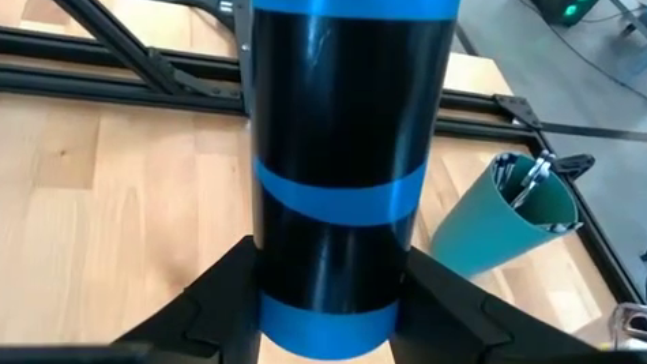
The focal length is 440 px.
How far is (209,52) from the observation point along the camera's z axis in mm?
539

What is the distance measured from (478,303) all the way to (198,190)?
0.376 meters

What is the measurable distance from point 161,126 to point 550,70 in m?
2.904

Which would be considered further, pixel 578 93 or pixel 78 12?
pixel 578 93

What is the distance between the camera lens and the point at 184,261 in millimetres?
374

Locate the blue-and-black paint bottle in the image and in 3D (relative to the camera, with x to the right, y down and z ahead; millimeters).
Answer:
(348, 130), at (4, -8, 71)

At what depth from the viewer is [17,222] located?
1.112 feet

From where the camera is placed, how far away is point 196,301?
0.069 m

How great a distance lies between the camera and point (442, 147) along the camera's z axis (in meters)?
0.592

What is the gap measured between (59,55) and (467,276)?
48.3 centimetres

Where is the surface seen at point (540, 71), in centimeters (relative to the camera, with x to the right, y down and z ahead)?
(129.0, -66.2, 276.0)

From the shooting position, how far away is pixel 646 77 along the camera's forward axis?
322.8cm

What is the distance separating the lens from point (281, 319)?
0.089m

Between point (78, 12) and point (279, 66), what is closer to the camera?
point (279, 66)

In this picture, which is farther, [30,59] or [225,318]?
[30,59]

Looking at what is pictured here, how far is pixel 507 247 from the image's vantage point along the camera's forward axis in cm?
40.8

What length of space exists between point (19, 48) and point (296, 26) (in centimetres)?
48.1

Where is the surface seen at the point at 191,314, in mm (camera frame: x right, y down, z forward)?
(-20, 20, 65)
